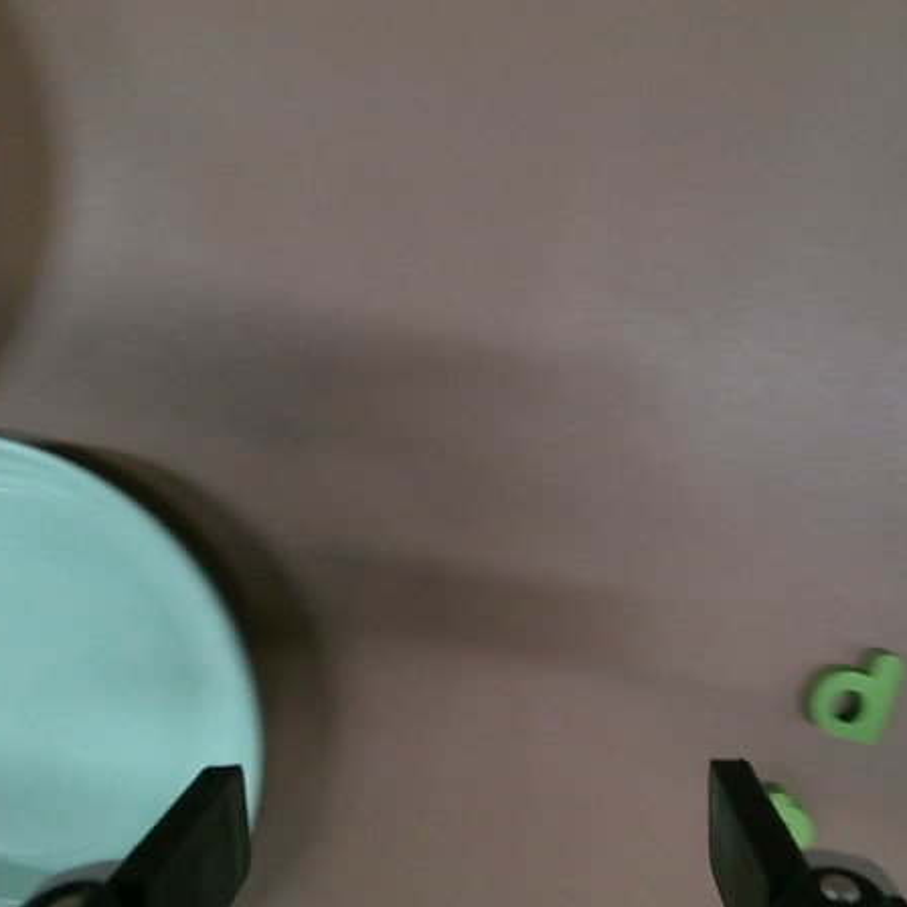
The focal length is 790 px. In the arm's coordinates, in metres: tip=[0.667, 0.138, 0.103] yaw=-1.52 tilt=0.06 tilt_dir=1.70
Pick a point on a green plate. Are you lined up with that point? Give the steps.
Green plate: at (43, 669)
Going straight down, the gripper lands at: (516, 624)
Error right in the image ~ -0.166 m
Error up in the image ~ -0.015 m
Image right, in the arm's axes = (cos(yaw), sin(yaw)) = (cos(-1.52), sin(-1.52)) = (0.051, -0.999)
Image up, in the arm's axes = (-sin(yaw), cos(yaw)) = (0.999, 0.051)
Move = error right * image right + error up * image up = -0.166 * (0.051, -0.999) + (-0.015) * (0.999, 0.051) = (-0.023, 0.165) m
Goal = tip + move = (0.667, 0.138) + (-0.023, 0.165) = (0.644, 0.303) m
Distance to move = sqrt((-0.023)**2 + 0.165**2) = 0.167 m
Lined up (within 0.02 m)? 0.167 >= 0.02, so no
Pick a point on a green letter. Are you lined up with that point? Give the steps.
Green letter: at (855, 697)
Going straight down, the gripper lands at: (516, 624)
Error right in the image ~ 0.117 m
Error up in the image ~ -0.025 m
Image right, in the arm's axes = (cos(yaw), sin(yaw)) = (cos(-1.52), sin(-1.52)) = (0.051, -0.999)
Image up, in the arm's axes = (-sin(yaw), cos(yaw)) = (0.999, 0.051)
Move = error right * image right + error up * image up = 0.117 * (0.051, -0.999) + (-0.025) * (0.999, 0.051) = (-0.019, -0.118) m
Goal = tip + move = (0.667, 0.138) + (-0.019, -0.118) = (0.648, 0.020) m
Distance to move = sqrt((-0.019)**2 + (-0.118)**2) = 0.120 m
Lined up (within 0.02 m)? 0.120 >= 0.02, so no
